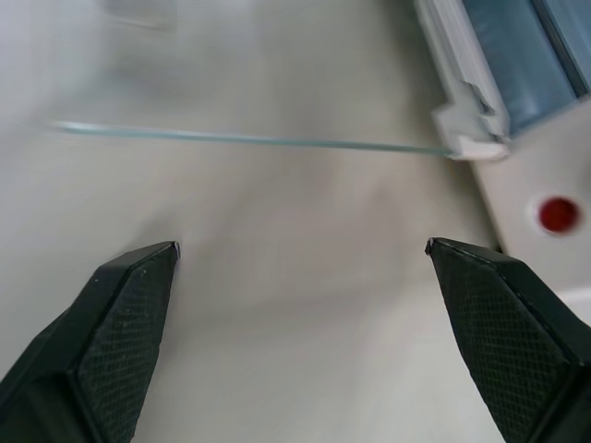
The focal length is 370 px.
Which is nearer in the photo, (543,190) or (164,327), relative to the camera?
(164,327)

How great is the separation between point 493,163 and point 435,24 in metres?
0.066

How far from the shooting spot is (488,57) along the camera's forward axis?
0.151 metres

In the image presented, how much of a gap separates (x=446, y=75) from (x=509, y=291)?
0.390 ft

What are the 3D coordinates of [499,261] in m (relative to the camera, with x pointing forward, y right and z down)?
(0.075, 0.043, 0.008)

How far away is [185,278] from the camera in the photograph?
0.348ft

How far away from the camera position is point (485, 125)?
0.149 meters

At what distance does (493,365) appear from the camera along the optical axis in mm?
70

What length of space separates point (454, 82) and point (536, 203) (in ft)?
0.196

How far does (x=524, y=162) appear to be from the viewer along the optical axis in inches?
5.51

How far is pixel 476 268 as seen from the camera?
3.10 inches

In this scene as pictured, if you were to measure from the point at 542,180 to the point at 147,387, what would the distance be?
0.146 m

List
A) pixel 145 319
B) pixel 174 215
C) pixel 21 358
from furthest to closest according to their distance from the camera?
pixel 174 215 > pixel 145 319 > pixel 21 358

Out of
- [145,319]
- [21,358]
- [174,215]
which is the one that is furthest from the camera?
[174,215]

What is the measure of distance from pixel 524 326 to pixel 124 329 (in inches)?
2.83

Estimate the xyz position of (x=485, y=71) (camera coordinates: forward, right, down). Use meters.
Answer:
(0.148, 0.079, -0.062)

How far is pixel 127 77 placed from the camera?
0.120 metres

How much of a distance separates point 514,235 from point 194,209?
0.125 m

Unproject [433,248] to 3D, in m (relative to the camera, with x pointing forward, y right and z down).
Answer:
(0.106, 0.041, 0.008)

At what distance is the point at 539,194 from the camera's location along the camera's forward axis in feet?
0.446

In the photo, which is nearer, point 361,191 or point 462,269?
point 462,269

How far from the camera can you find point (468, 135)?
152 mm

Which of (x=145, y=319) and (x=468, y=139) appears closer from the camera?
(x=145, y=319)
